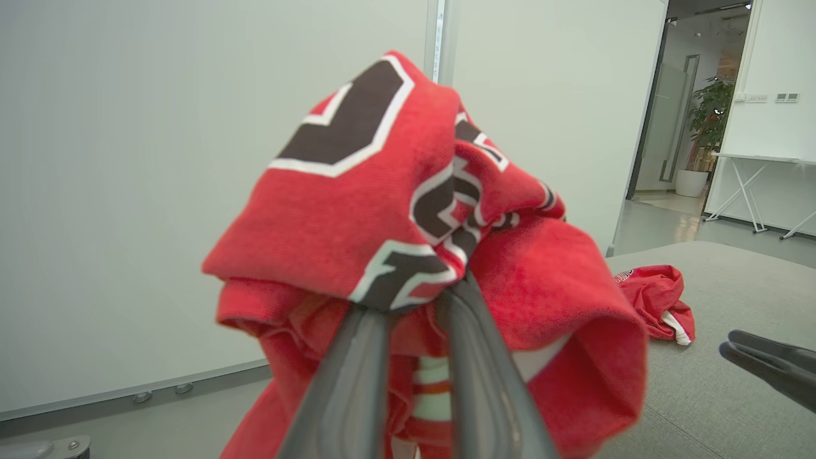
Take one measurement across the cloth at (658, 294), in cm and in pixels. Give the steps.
True span ~ 14.1 cm
Endpoints: (641, 267), (690, 343)
Span in the image = sqrt((690 - 641)**2 + (343 - 267)**2) = 90 px
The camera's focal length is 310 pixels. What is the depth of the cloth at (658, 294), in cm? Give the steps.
Depth = focal length * true span / span in the image = 310 * 14.1 / 90 = 48.6 cm
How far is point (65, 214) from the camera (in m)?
0.56
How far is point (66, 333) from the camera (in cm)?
60.3
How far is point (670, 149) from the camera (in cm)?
413.5
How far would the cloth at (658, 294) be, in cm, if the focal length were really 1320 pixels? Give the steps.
Depth = focal length * true span / span in the image = 1320 * 14.1 / 90 = 206.8 cm
